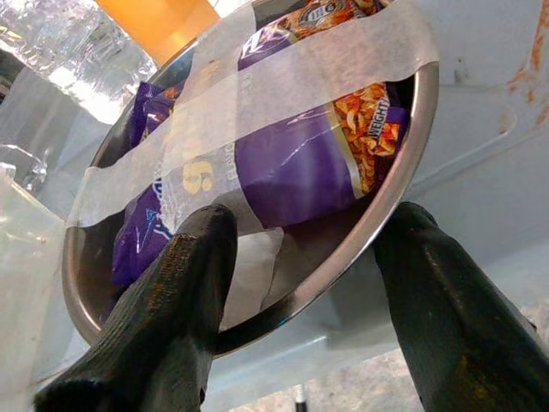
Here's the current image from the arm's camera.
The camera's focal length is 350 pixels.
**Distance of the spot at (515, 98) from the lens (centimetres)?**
10cm

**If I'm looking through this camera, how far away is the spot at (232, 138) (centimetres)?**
11cm

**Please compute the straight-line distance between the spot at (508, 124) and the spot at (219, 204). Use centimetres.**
9cm

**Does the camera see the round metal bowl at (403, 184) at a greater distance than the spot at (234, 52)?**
no

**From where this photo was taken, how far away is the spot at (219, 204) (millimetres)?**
109mm

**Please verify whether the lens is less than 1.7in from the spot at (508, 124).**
no

